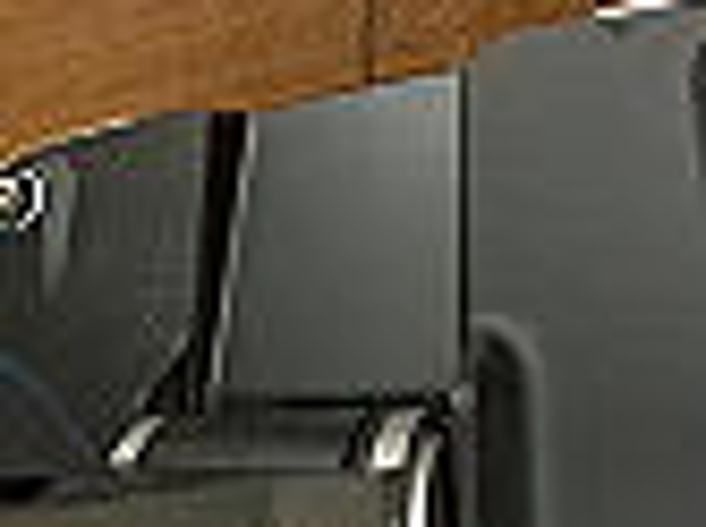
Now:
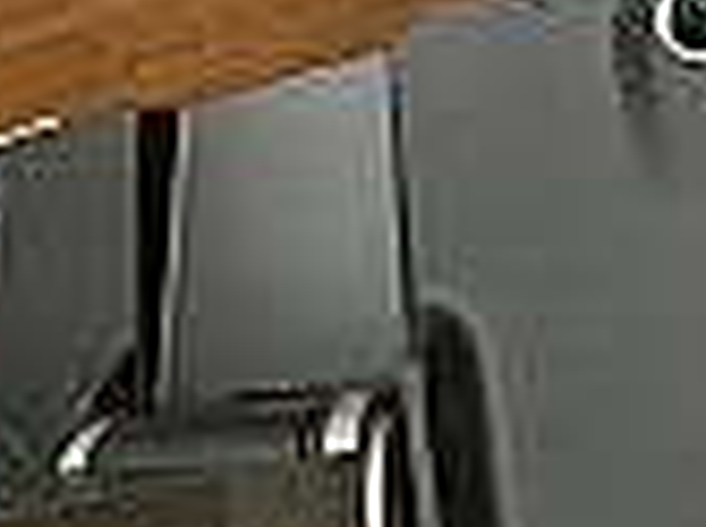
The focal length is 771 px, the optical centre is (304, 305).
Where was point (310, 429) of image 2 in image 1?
[361, 438]
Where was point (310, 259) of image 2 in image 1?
[368, 273]
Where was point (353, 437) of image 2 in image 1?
[400, 454]
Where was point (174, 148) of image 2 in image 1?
[241, 154]
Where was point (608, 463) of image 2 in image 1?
[655, 503]
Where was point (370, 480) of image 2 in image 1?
[414, 495]
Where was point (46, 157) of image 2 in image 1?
[118, 154]
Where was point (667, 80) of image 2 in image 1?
out of view
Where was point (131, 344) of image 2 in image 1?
[187, 343]
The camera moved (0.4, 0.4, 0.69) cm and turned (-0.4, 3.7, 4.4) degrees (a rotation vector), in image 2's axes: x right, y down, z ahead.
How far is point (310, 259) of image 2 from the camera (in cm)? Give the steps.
Same point in image 1: (368, 273)
Lens distortion: small
Without the rotation = (368, 273) rotated by (0.4, -3.7, -4.4) degrees = (315, 265)
Disparity in y = 265 - 259 = 6 px, too small to triangulate
Depth ≈ 49.9 cm
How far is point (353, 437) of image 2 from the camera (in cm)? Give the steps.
Same point in image 1: (400, 454)
Lens distortion: small
Without the rotation = (400, 454) rotated by (0.4, -3.7, -4.4) degrees = (361, 442)
Disparity in x = 361 - 353 = 8 px, too small to triangulate
Depth ≈ 34.1 cm
